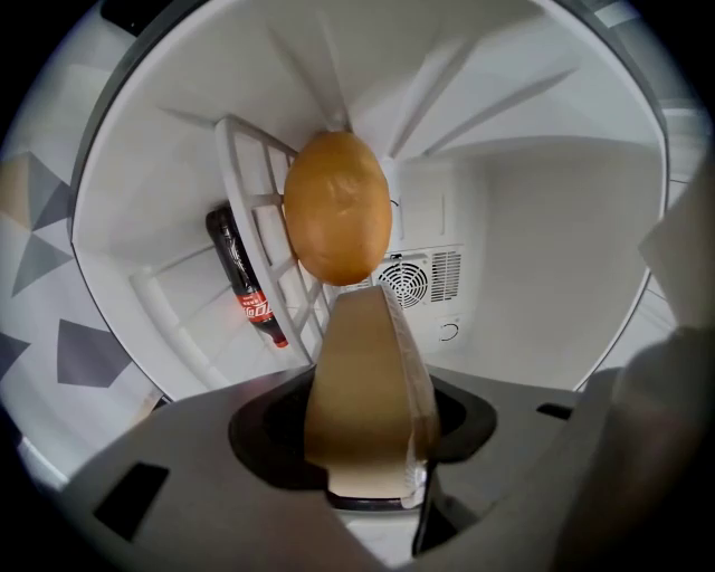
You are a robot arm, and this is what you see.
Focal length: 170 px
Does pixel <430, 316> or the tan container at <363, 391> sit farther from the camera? Pixel <430, 316>
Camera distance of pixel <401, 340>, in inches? Approximately 3.5 in
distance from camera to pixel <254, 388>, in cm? Approximately 6.6 cm
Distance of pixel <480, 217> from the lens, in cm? Approximately 20.7 cm
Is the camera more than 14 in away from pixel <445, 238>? No
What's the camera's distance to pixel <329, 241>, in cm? Approximately 7.6 cm
